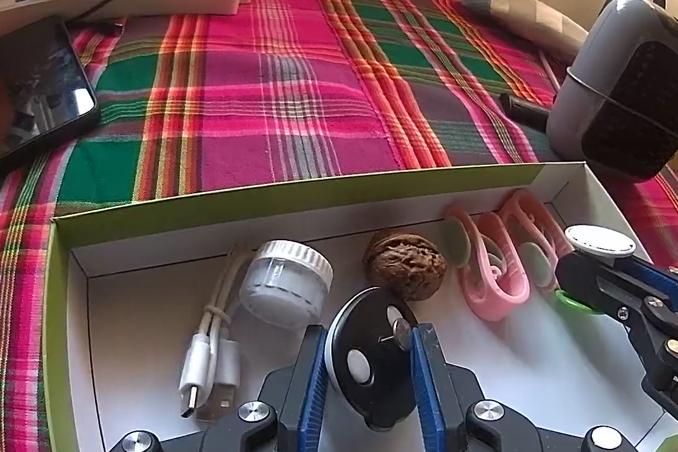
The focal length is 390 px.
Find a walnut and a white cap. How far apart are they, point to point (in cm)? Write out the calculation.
Walnut: at (402, 262), depth ≈ 13.2 cm
White cap: at (293, 251), depth ≈ 11.6 cm
Gap across the image ≈ 3.4 cm
Depth gap = 13.2 - 11.6 = 1.6 cm
Straight-line distance = sqrt(gap across the image^2 + depth gap^2) = sqrt(3.4^2 + 1.6^2) = 3.8 cm
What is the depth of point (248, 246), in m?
0.138
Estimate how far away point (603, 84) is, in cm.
19.5
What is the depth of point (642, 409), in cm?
14.9
